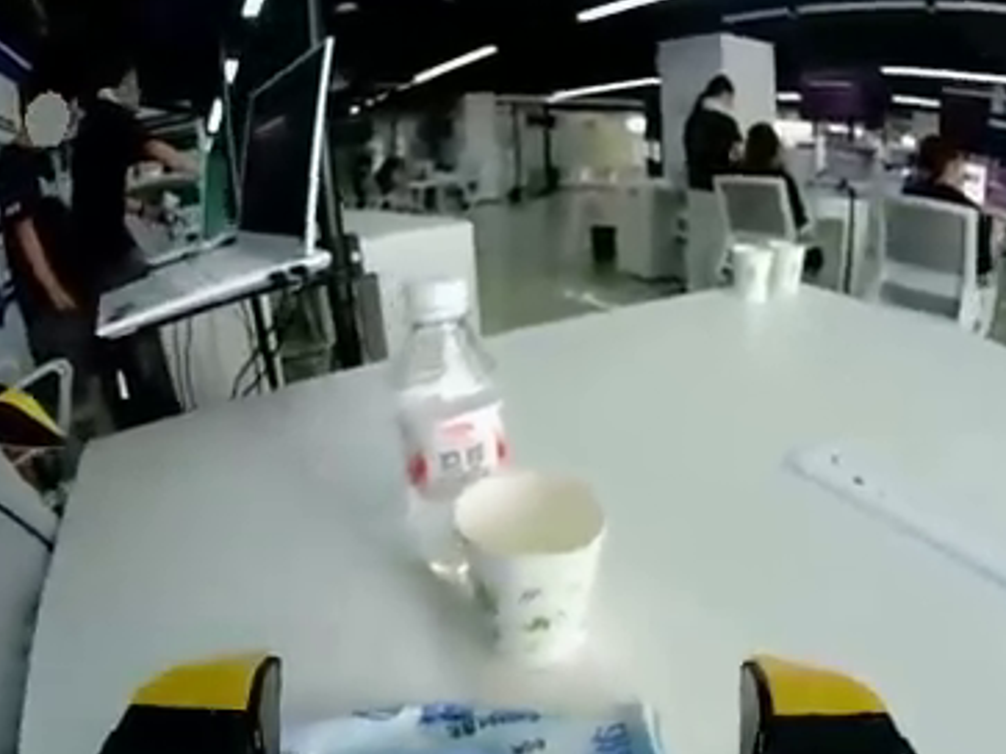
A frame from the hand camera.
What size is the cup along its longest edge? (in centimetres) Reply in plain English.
The estimate for the length of the cup is 9.6 cm.
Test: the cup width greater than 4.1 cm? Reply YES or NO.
YES
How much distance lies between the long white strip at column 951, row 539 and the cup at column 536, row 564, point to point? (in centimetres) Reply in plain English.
Taking depth into account, the long white strip and the cup are 31.6 cm apart.
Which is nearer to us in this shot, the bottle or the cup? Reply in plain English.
In the depth comparison of the bottle and the cup, the closer one is the cup.
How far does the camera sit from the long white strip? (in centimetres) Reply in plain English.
The long white strip has a depth from the camera of 32.0 cm.
